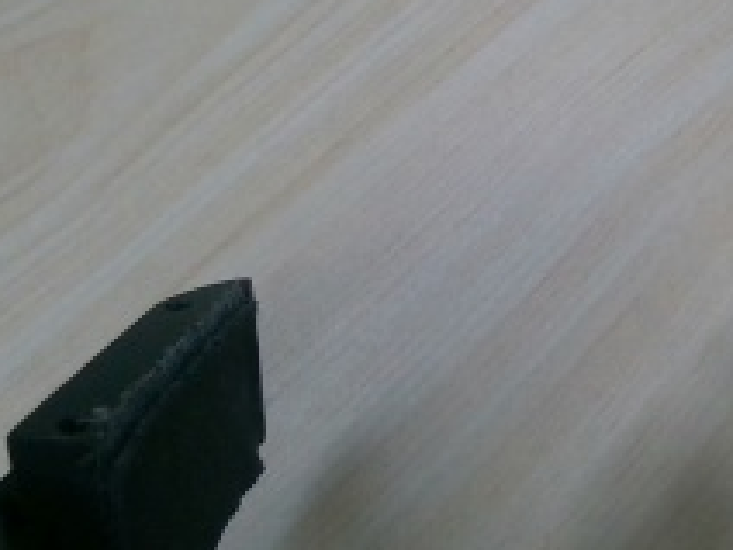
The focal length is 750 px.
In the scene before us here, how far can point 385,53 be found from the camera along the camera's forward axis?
159 mm

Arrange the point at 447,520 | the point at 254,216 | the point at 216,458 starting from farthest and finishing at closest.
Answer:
the point at 254,216 > the point at 447,520 > the point at 216,458

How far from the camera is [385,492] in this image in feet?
0.395

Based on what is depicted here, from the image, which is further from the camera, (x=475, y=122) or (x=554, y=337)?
(x=475, y=122)

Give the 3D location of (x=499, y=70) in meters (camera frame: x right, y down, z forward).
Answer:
(0.028, -0.042, 0.153)

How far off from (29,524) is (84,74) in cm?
11.9

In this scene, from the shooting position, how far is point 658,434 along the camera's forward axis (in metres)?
0.117

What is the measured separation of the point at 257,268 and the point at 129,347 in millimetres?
61

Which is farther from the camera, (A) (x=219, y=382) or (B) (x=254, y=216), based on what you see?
(B) (x=254, y=216)

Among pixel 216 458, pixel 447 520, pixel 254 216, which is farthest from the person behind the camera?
pixel 254 216

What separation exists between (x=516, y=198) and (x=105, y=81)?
0.290 feet

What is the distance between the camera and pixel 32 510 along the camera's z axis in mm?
69

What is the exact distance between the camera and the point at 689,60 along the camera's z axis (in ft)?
0.487

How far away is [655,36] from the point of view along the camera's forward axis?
0.499 feet

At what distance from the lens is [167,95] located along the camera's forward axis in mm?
161

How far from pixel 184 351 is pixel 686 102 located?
113 mm

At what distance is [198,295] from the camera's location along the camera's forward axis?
9.2 cm

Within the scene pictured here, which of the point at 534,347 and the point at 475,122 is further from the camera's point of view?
the point at 475,122

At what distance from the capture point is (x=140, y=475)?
0.071 metres

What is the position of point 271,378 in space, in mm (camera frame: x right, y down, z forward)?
(-15, 18, 132)

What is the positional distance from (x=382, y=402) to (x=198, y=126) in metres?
0.069

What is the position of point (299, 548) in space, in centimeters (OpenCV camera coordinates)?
(-1.0, 4.2, 11.9)
